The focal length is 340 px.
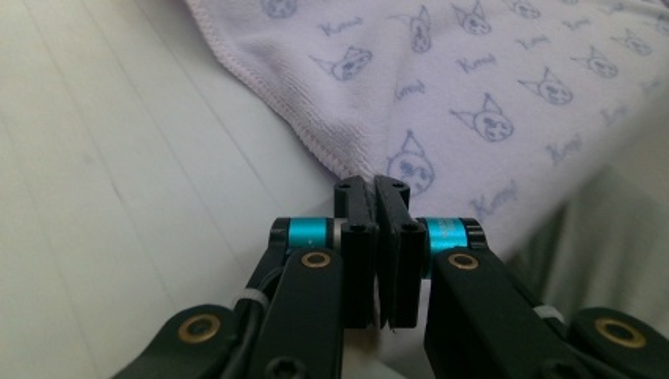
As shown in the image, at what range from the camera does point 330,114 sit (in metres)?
0.119

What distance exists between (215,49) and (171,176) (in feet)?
0.191

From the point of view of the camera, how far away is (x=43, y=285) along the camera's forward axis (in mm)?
89

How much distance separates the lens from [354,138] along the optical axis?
11.2cm

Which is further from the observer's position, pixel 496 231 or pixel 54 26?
pixel 54 26

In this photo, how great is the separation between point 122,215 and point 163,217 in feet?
0.038

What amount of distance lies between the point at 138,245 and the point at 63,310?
22mm

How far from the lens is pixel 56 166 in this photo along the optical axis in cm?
10.6

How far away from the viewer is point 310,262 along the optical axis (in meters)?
0.072

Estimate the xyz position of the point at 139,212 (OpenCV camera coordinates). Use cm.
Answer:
(-6.0, 0.7, 10.4)

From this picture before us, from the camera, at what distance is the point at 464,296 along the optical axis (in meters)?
0.061

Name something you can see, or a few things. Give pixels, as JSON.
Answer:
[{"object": "cloth", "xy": [489, 87]}]

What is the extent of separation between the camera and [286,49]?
0.138 metres

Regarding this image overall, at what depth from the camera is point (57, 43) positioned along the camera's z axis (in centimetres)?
13.3

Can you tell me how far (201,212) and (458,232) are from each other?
0.251 ft

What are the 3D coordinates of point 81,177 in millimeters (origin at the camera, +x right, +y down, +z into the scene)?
(-79, -4, 106)

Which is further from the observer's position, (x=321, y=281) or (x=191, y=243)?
(x=191, y=243)

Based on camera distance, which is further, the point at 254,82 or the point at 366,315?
the point at 254,82
